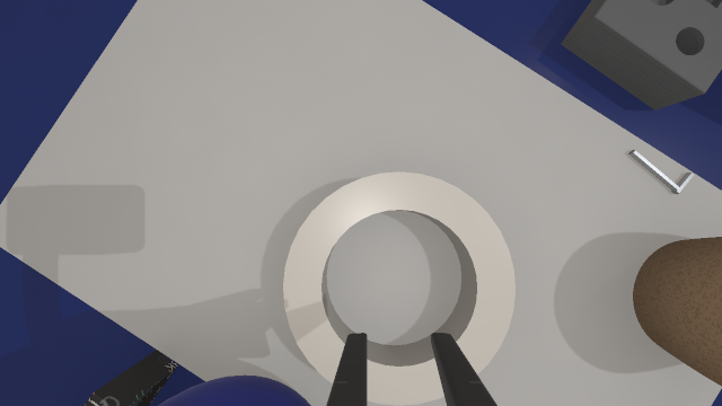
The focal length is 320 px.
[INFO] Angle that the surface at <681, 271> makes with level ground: 84°
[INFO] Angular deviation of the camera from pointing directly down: 1°
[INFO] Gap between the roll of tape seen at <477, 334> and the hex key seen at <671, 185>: 9 cm
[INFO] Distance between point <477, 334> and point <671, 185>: 14 cm
